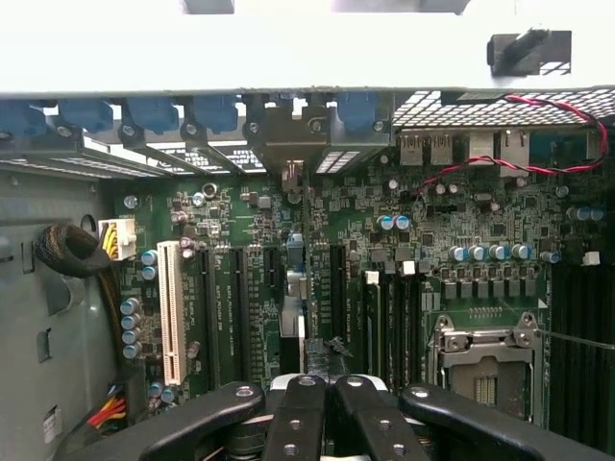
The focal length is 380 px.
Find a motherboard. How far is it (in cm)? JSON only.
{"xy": [368, 271], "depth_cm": 23.7}
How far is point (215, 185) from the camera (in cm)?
23.2
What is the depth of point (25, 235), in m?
0.165
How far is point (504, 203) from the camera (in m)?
0.238
